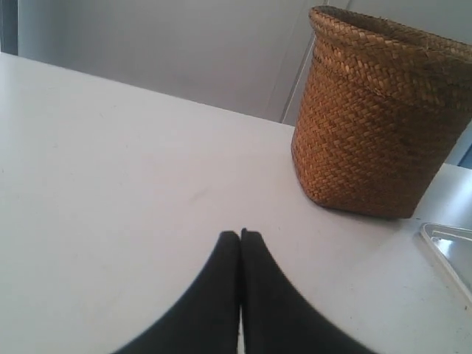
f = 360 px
Ignoring sideways offset, the straw basket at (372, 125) is ahead of the fingertips along the gripper's axis by 30 cm.
To reach the straw basket, the hand has to go right.
